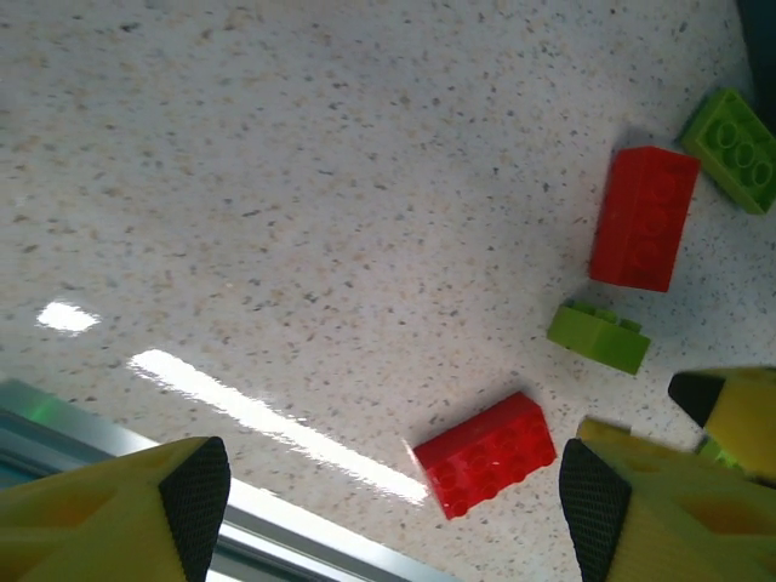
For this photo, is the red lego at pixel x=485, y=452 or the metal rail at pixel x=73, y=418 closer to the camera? The metal rail.
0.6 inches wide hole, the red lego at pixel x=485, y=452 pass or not No.
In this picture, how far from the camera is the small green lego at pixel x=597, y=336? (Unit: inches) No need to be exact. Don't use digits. Eight inches.
